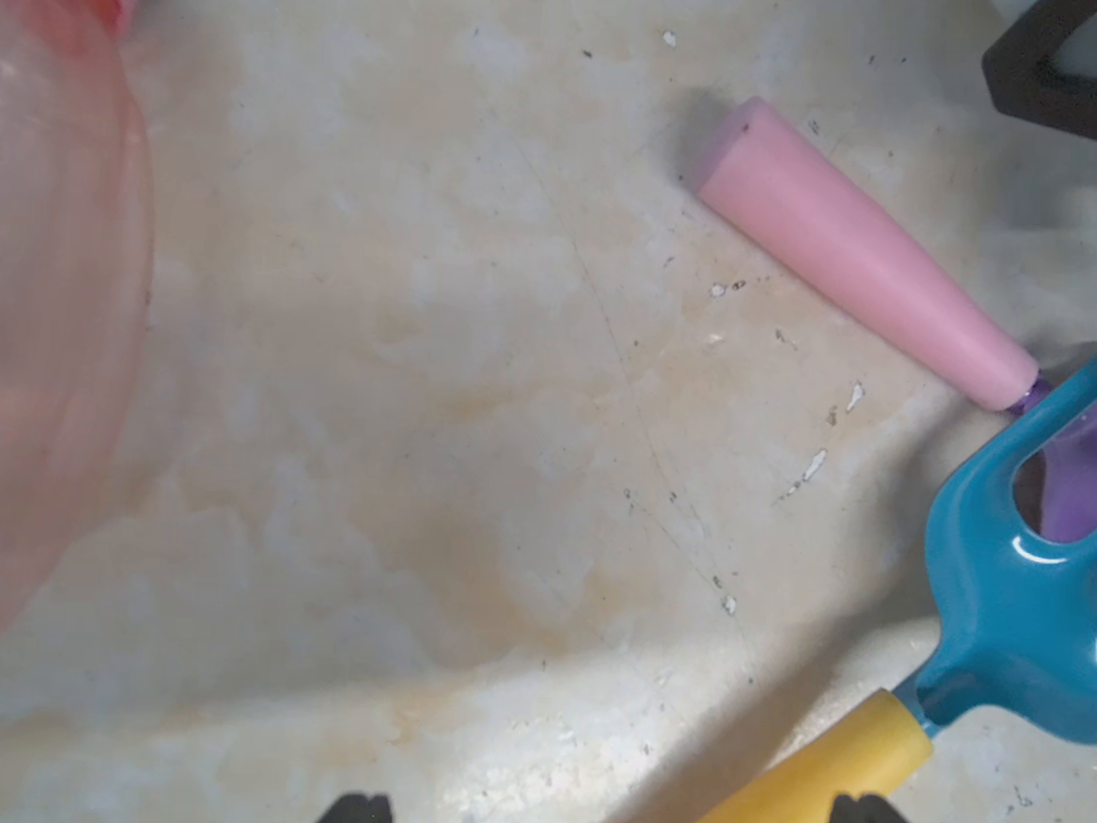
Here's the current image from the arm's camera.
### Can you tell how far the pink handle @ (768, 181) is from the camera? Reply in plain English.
From the viewpoint of this photo, the pink handle @ (768, 181) is 16.0 cm away.

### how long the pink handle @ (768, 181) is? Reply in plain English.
Along its longest axis, the pink handle @ (768, 181) measures 10.5 cm.

